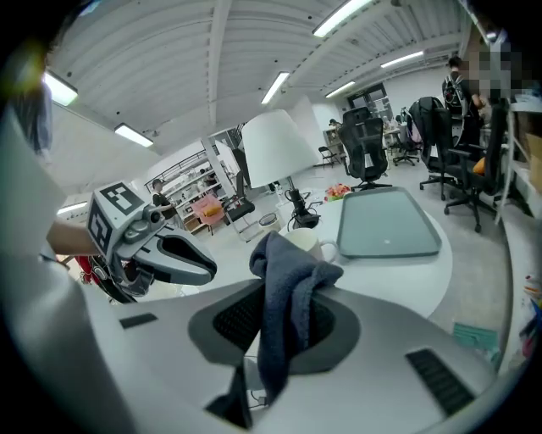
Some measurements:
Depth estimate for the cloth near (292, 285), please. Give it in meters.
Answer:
0.08 m
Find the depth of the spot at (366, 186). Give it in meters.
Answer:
1.53 m
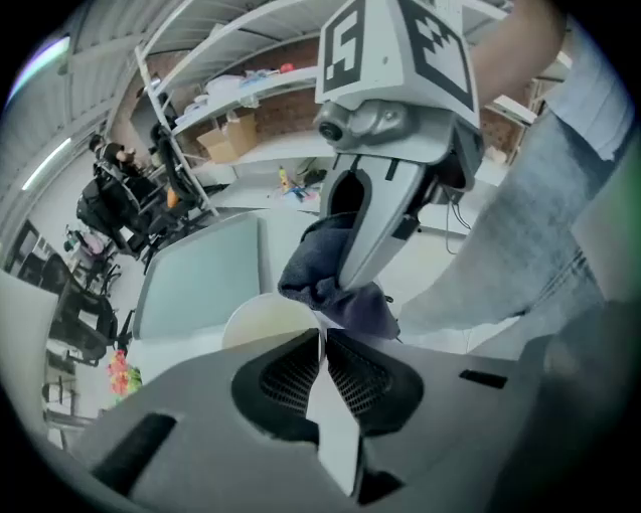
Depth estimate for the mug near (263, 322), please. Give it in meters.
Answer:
0.13 m
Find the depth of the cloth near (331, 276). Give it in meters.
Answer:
0.11 m
